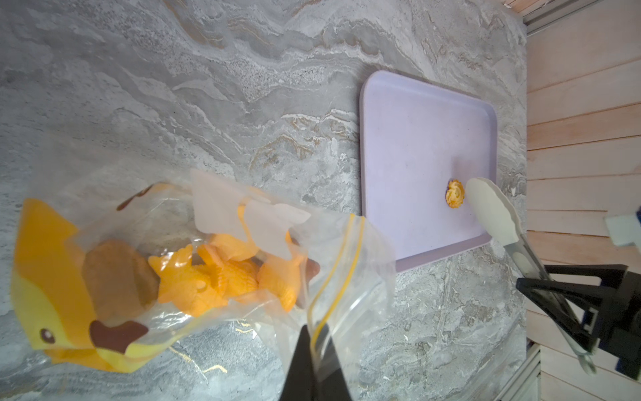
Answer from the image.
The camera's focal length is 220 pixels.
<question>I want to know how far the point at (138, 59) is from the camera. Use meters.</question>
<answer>Maybe 0.152 meters.</answer>
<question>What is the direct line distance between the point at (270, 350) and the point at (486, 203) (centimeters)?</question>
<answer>The distance is about 32.1 centimeters.</answer>
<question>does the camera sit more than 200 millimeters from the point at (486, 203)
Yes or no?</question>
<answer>yes</answer>
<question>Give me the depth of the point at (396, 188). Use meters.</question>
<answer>I'd say 0.281 meters.</answer>
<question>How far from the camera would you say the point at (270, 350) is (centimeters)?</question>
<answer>Roughly 20.7 centimeters.</answer>
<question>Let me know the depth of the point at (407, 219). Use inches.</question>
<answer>About 11.6 inches.</answer>
